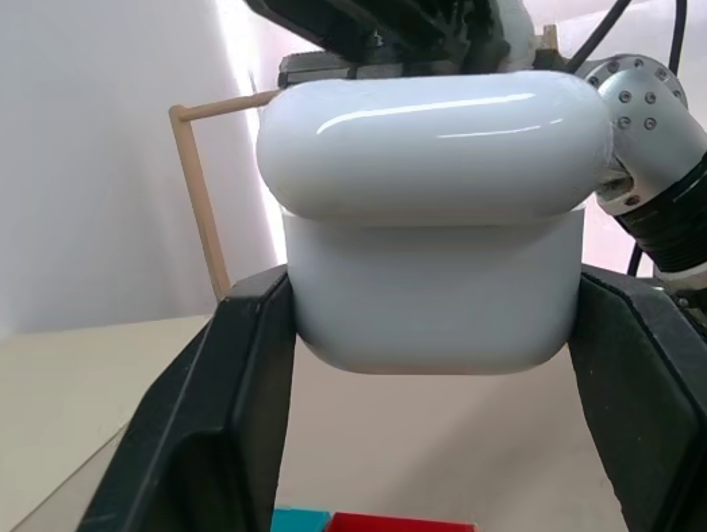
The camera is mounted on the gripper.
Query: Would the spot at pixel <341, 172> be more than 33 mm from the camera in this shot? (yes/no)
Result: Yes.
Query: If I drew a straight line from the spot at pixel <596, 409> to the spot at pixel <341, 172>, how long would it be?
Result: 5.3 cm.
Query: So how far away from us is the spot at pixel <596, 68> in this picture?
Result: 23.9 cm.
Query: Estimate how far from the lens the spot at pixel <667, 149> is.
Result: 23.5 cm.
